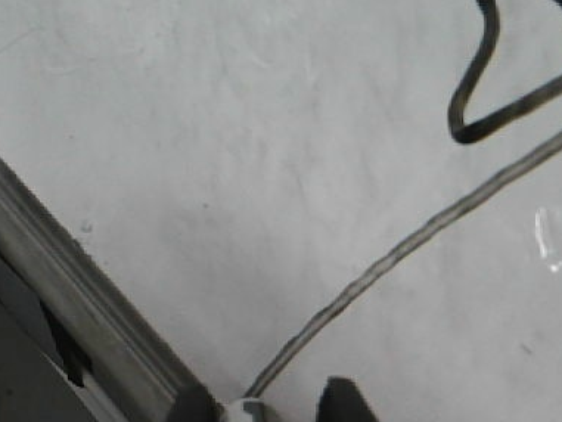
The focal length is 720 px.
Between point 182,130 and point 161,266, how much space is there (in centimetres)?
3.8

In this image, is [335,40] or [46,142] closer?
[335,40]

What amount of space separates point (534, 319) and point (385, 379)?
3.8 centimetres

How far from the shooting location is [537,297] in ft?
0.535

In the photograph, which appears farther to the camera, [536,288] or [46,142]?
[46,142]

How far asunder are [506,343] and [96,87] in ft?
0.420

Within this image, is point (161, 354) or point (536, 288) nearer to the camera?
point (536, 288)

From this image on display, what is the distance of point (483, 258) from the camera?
167 mm

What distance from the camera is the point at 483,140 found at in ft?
0.546

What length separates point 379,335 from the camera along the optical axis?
0.177 metres

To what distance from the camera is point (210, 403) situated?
0.342 ft

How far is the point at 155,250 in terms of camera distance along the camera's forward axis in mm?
199

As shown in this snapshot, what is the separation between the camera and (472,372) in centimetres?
16.9

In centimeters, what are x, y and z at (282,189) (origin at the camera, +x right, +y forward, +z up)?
(0.0, 18.5, 0.5)

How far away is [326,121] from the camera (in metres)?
0.180

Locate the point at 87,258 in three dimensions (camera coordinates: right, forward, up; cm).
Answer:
(-5.7, 20.9, -1.4)

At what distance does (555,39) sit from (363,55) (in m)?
0.042

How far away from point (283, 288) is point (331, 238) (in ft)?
0.060

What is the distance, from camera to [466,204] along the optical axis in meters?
0.168

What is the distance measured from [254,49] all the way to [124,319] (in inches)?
3.27

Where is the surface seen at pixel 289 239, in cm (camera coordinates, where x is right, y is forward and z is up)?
(0.2, 18.5, -0.7)
